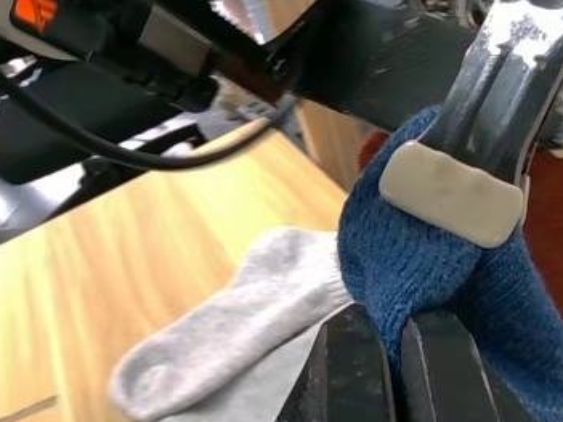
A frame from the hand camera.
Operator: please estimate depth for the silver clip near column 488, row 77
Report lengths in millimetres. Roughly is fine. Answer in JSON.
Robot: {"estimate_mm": 95}
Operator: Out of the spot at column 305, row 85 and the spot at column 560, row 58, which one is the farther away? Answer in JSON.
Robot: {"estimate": "spot at column 305, row 85"}
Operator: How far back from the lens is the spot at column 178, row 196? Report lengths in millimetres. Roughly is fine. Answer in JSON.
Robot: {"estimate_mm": 565}
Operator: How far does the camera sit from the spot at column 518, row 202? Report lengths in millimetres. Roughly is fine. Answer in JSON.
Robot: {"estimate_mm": 91}
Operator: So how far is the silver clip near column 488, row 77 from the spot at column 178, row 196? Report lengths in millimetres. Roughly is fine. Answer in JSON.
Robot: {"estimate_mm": 486}
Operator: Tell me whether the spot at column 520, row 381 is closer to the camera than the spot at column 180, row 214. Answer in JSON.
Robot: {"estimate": true}
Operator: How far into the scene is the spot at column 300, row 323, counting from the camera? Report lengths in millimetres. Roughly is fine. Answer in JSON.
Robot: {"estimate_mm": 372}
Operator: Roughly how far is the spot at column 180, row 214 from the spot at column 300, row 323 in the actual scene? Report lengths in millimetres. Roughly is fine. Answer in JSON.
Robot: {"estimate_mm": 205}
